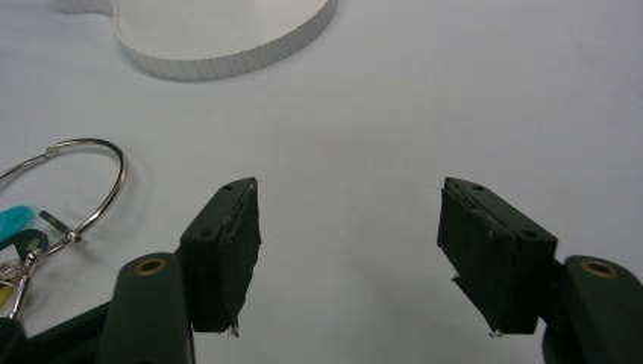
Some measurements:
The surface at x=122, y=49 is further than the surface at x=586, y=261 by how much? Measure in inches.
Answer:
7.0 inches
Relative to the camera, is the surface at x=111, y=82 nearer than the surface at x=219, y=314?
Answer:
nope
Measure the straight-line distance from the surface at x=111, y=82 to the surface at x=122, y=49. Measure in inches.
Answer:
1.5 inches
Judging from the image, how far is the surface at x=134, y=141 from the surface at x=586, y=261? Measure in inches.
Answer:
8.2 inches
How much depth separates the surface at x=140, y=252 from the surface at x=147, y=140? Measure in inches.
Answer:
1.5 inches
At what distance from the camera does the surface at x=134, y=141 appear? Measure in inches.
Answer:
7.5 inches
distance from the surface at x=140, y=252 to the surface at x=147, y=140? Measure in inches.
Answer:
2.8 inches
